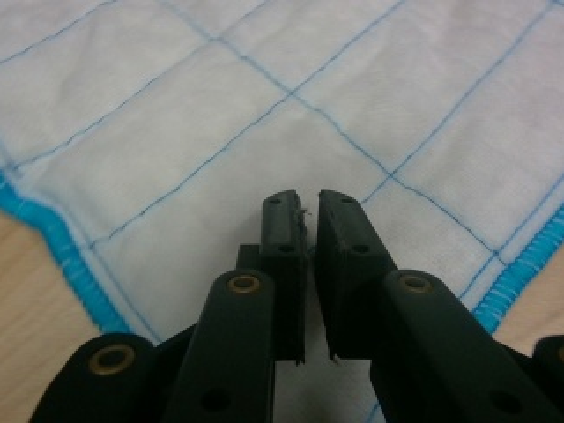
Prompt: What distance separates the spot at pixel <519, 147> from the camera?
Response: 12.3 centimetres

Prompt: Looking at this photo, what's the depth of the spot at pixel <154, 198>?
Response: 12.0 centimetres

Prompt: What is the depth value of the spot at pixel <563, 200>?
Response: 11.5 centimetres

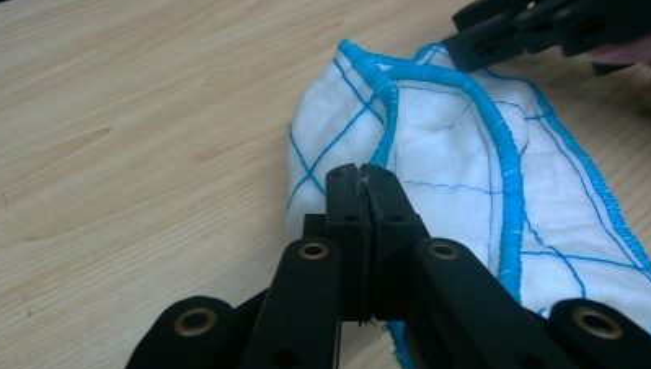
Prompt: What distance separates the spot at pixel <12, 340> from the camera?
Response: 15.0 centimetres

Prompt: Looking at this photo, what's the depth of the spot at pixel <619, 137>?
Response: 20.1 centimetres

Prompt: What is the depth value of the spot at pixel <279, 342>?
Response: 5.1 centimetres

